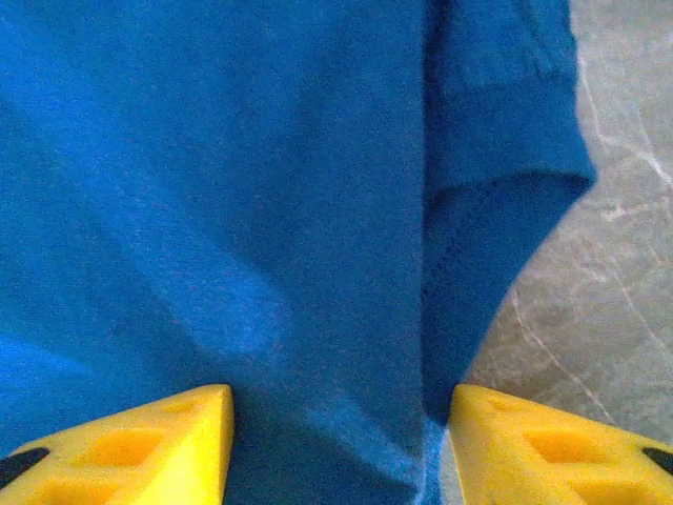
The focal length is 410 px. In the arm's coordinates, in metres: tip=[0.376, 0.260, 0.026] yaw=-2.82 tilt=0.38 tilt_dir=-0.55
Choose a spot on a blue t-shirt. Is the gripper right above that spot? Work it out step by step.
Blue t-shirt: pixel (288, 202)
Where the gripper would land: (342, 403)
Error right in the image ~ -0.013 m
Error up in the image ~ 0.046 m
Image right, in the arm's axes = (cos(yaw), sin(yaw)) = (cos(-2.82), sin(-2.82)) = (-0.949, -0.316)
Image up, in the arm's axes = (-sin(yaw), cos(yaw)) = (0.316, -0.949)
Move = error right * image right + error up * image up = -0.013 * (-0.949, -0.316) + 0.046 * (0.316, -0.949) = (0.027, -0.040) m
Target = tip + move = (0.376, 0.260) + (0.027, -0.040) = (0.403, 0.220) m
Length of the move = sqrt(0.027**2 + (-0.040)**2) = 0.048 m
Lined up (within 0.02 m)? 0.048 >= 0.02, so no
